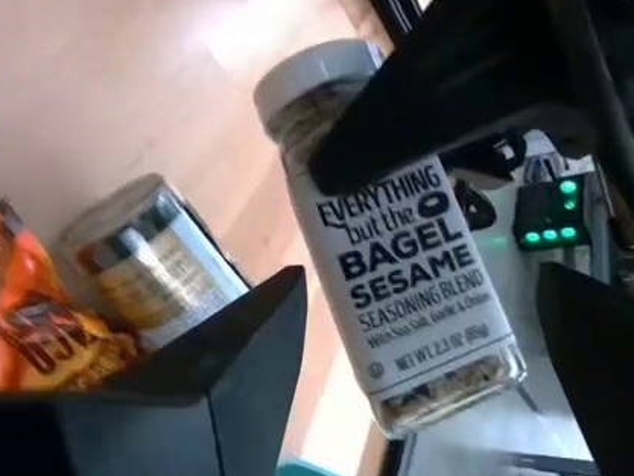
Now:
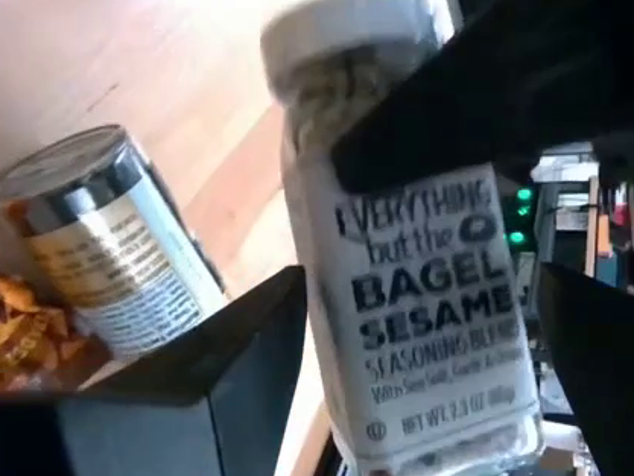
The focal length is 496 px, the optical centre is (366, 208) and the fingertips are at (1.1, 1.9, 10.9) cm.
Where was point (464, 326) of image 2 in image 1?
[434, 280]
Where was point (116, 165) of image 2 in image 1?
[157, 205]
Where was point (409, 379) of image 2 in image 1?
[396, 326]
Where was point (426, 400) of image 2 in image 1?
[413, 342]
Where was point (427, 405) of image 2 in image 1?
[415, 346]
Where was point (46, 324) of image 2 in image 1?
[119, 347]
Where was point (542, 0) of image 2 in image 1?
[446, 23]
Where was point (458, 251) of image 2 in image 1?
[419, 224]
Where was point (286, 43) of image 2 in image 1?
[271, 94]
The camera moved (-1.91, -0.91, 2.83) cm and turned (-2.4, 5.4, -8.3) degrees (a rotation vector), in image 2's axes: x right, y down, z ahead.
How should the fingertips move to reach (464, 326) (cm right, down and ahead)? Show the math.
Match in image 1: (434, 280)
Lens distortion: small
With the camera's turn undone = (434, 280) rotated by (2.4, -5.4, 8.3) degrees = (377, 264)
Disparity in x = 377 - 464 = -87 px
Pixels from centre = 377 - 366 = 11 px
Depth = (focal length * move right - pixels from centre * move ahead) / disparity = (496 * (-1.91) - 11 * 2.83) / (-87) = (-947.36 - 31.13) / (-87) = -978.49 / (-87) = 11.2 cm
Right of the camera = (x - centre x) * depth / focal length = (464 - 366) * 11.2 / 496 = 2.2 cm
Down from the camera = (y - centre y) * depth / focal length = (326 - 208) * 11.2 / 496 = 2.7 cm
From the fingertips = (right, down, depth) - fingertips = (2.2, 2.7, 11.2) - (1.1, 1.9, 10.9) = (1.1, 0.8, 0.3) cm
If I closed now, would that point be between the fingertips? yes
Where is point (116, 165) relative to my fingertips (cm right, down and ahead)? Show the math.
Match in image 1: (157, 205)
Lens distortion: small
With the camera's turn undone = (157, 205) rotated by (2.4, -5.4, 8.3) degrees = (103, 149)
Disparity in y = 149 - 165 = -16 px
Pixels from centre = 149 - 208 = -59 px
Depth = (focal length * move down - pixels from centre * move ahead) / disparity = (496 * (-0.91) - (-59) * 2.83) / (-16) = (-451.36 - (-166.97)) / (-16) = -284.39 / (-16) = 17.8 cm
Right of the camera = (x - centre x) * depth / focal length = (116 - 366) * 17.8 / 496 = -9.0 cm
Down from the camera = (y - centre y) * depth / focal length = (165 - 208) * 17.8 / 496 = -1.5 cm
From the fingertips = (right, down, depth) - fingertips = (-9.0, -1.5, 17.8) - (1.1, 1.9, 10.9) = (-10.1, -3.4, 6.9) cm
If I closed now, would that point be between the fingertips? no
